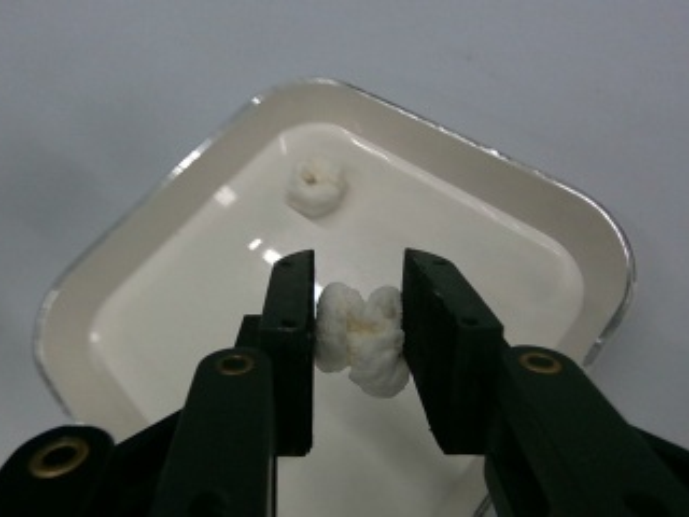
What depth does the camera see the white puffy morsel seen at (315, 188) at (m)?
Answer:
Maybe 0.167 m.
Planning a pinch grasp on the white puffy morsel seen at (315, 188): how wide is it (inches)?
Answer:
Probably around 0.8 in.
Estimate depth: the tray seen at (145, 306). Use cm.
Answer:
That's 17.4 cm.
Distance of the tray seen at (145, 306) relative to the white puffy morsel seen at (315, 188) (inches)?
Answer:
I get 3.0 in.
